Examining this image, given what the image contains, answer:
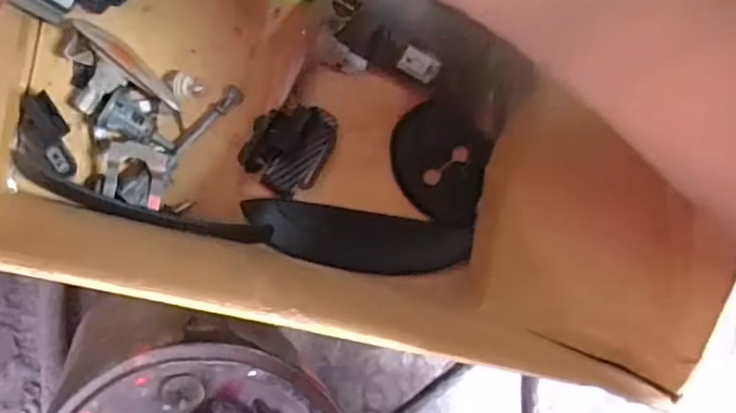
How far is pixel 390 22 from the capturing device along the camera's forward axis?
1.374ft

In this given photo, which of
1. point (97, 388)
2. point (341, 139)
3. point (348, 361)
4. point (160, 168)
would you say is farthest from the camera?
point (348, 361)

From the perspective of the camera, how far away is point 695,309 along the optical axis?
291mm

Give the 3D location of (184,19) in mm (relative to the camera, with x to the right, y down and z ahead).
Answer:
(-121, -122, 410)

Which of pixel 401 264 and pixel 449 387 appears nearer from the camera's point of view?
pixel 401 264

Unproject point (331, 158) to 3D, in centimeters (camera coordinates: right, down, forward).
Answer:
(-2.7, -3.2, 43.5)

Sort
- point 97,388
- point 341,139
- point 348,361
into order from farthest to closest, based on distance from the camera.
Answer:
1. point 348,361
2. point 341,139
3. point 97,388

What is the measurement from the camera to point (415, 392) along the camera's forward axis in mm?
528

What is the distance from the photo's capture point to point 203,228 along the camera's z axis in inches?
16.43

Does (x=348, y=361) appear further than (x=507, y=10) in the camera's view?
Yes

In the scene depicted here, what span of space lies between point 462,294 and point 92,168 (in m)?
0.26

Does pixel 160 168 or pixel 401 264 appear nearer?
pixel 160 168

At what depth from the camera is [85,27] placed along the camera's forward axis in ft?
1.24

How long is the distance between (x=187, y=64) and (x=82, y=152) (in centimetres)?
9.1

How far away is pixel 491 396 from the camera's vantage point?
1.777ft

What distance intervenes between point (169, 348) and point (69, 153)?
0.620 feet

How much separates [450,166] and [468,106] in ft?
0.14

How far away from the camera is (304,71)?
41.4 centimetres

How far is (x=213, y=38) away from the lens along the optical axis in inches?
16.47

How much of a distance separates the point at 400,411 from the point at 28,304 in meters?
0.31

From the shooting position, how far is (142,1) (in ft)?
1.31

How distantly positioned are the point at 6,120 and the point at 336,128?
208 mm

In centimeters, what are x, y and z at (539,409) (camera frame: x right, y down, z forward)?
(14.2, 17.5, 56.1)
